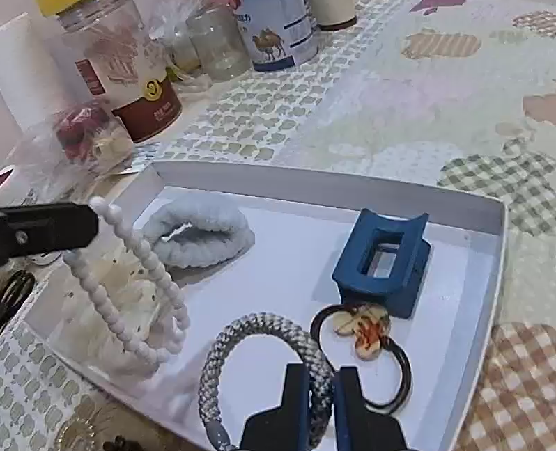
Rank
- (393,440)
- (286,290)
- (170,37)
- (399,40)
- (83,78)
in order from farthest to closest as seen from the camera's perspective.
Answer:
(170,37) → (399,40) → (83,78) → (286,290) → (393,440)

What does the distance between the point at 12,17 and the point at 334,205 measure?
0.53m

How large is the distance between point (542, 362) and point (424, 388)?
0.07 m

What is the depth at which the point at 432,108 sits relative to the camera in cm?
41.0

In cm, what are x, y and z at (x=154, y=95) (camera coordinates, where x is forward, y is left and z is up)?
(53.6, 16.6, 17.5)

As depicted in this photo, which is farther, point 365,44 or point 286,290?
point 365,44

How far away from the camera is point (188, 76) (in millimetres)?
656

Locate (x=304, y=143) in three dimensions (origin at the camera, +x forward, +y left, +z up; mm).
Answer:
(425, -26, 83)

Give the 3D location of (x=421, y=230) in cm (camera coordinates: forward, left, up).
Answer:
(25.4, -8.9, -0.2)

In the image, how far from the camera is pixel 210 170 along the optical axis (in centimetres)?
39.3

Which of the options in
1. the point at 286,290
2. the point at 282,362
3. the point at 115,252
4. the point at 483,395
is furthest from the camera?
the point at 115,252

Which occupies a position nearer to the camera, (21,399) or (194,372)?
(194,372)

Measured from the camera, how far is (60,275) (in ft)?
1.15

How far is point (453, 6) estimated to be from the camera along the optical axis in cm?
62.6

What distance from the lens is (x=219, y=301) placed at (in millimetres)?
306

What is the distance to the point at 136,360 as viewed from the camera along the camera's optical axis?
0.27 metres

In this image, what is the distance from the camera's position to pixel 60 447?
255mm

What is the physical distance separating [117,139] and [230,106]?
0.15 m

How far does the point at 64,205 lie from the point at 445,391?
0.21m

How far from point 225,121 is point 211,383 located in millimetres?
414

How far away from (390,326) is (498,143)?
0.22 meters

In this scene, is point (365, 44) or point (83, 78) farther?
point (365, 44)

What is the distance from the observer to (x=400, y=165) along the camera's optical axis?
14.12 inches
